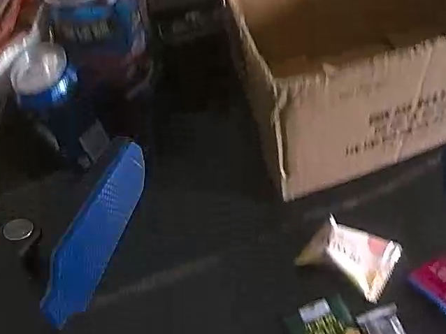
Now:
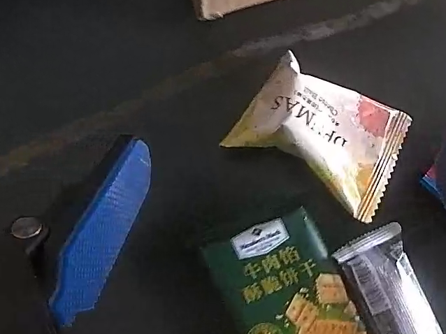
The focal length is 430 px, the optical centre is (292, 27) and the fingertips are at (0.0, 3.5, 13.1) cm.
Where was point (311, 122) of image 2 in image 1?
[341, 250]
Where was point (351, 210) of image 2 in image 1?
[365, 296]
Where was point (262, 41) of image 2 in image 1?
[317, 210]
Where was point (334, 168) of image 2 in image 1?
[355, 273]
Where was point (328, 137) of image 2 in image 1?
[350, 257]
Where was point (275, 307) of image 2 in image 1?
out of view
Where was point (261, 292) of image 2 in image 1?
out of view
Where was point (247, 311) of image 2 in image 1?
out of view
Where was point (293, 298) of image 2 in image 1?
out of view
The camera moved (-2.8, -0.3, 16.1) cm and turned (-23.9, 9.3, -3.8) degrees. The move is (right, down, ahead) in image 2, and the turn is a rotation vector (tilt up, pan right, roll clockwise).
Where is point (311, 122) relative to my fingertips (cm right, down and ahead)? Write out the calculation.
Same point in image 1: (341, 250)
Lens distortion: too large to triangulate
Depth by eye ≈ 15.6 cm
Right of the camera = (x − centre x) × depth / focal length = (311 − 292) × 15.6 / 430 = 0.7 cm
Down from the camera = (y − centre y) × depth / focal length = (122 − 27) × 15.6 / 430 = 3.4 cm
From the fingertips = (right, down, depth) − fingertips = (0.7, 3.4, 15.6) − (0.0, 3.5, 13.1) = (0.7, -0.1, 2.5) cm
Between the fingers? no
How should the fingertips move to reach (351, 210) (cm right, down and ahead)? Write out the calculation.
Same point in image 1: (365, 296)
Lens distortion: too large to triangulate
Depth by eye ≈ 15.4 cm
Right of the camera ≈ 2.3 cm
Down from the camera ≈ 7.1 cm
From the fingertips = (right, down, depth) − fingertips = (2.3, 7.1, 15.4) − (0.0, 3.5, 13.1) = (2.3, 3.6, 2.3) cm
Between the fingers? no
